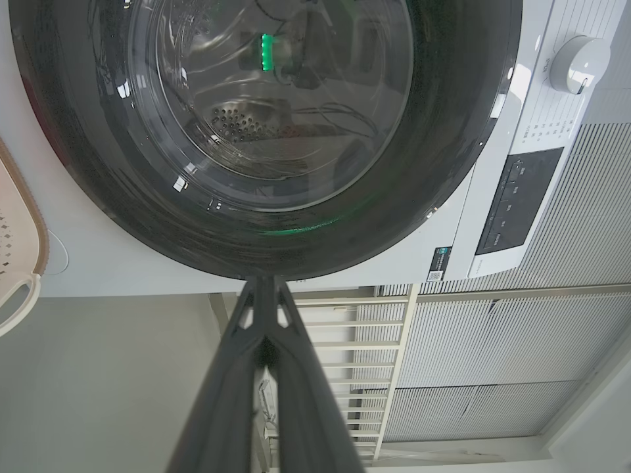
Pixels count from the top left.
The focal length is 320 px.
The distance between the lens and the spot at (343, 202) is 16.2in.
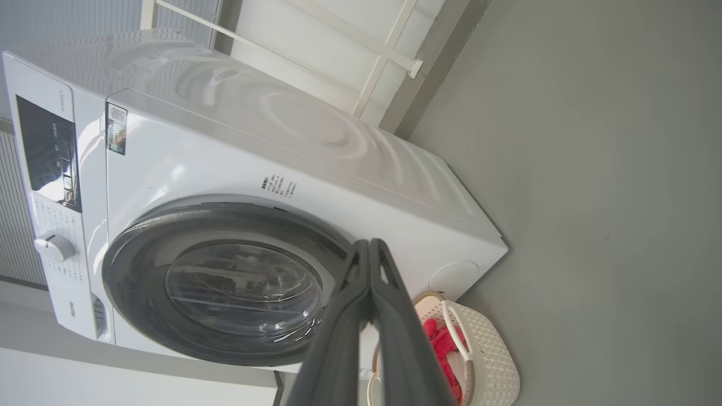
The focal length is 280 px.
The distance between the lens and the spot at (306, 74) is 49.0in.
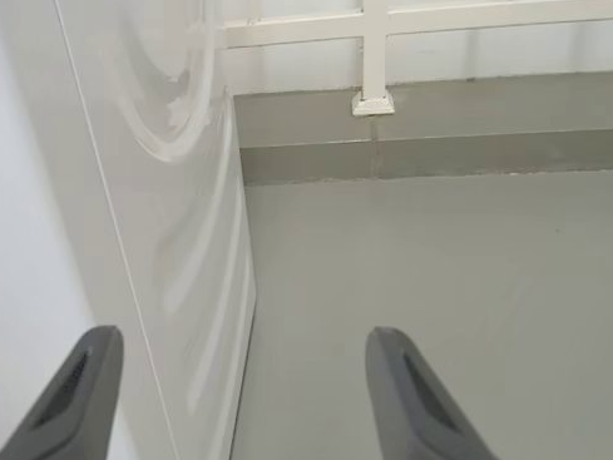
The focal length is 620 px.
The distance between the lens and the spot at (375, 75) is 47.2in.
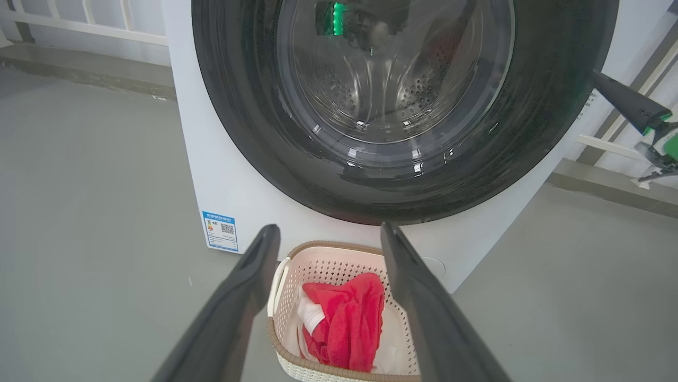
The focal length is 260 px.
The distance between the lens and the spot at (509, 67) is 12.4in.
